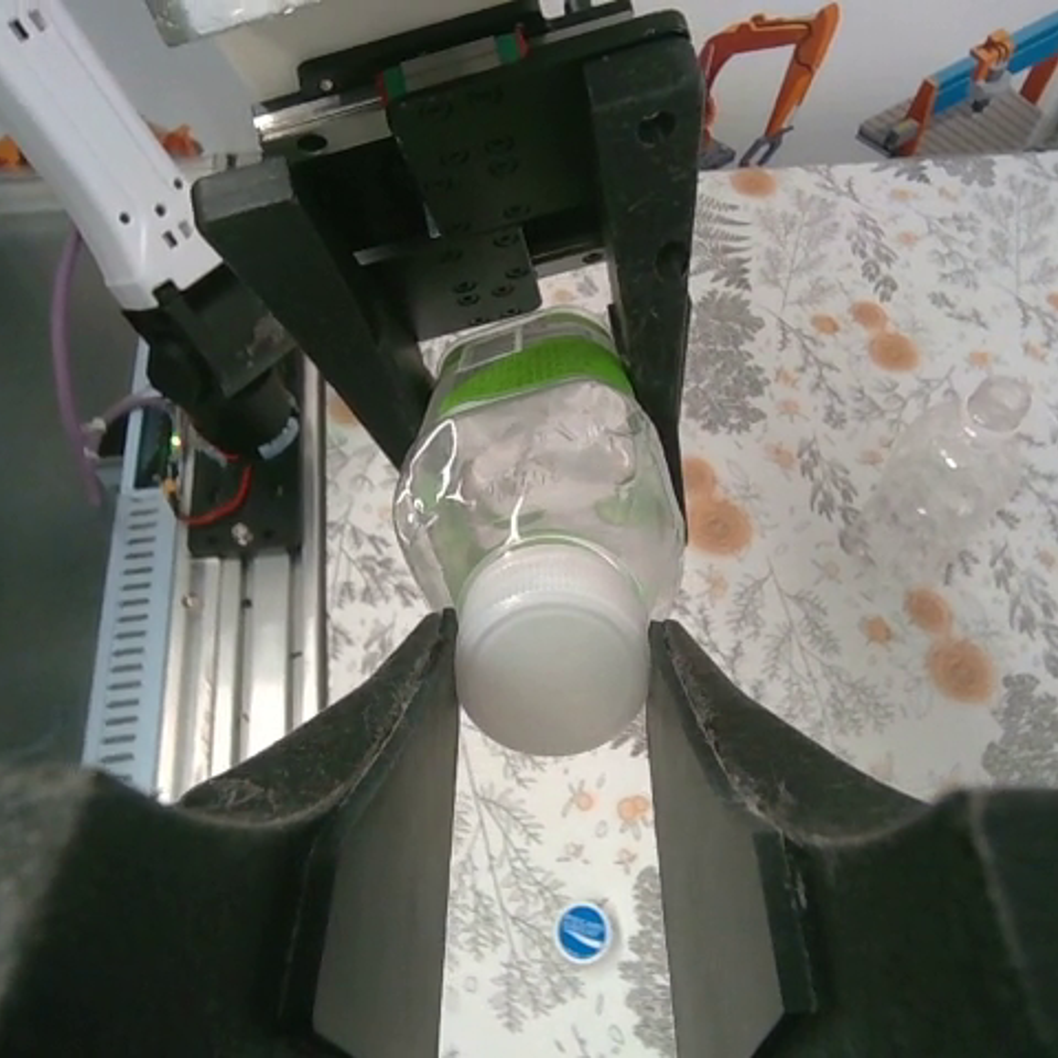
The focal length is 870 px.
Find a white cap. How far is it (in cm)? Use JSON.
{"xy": [552, 644], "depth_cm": 13.4}
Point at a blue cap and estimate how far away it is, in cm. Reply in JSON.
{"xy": [580, 933], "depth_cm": 43.0}
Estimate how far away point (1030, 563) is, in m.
0.571
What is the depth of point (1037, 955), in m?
0.034
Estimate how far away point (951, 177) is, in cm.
78.6
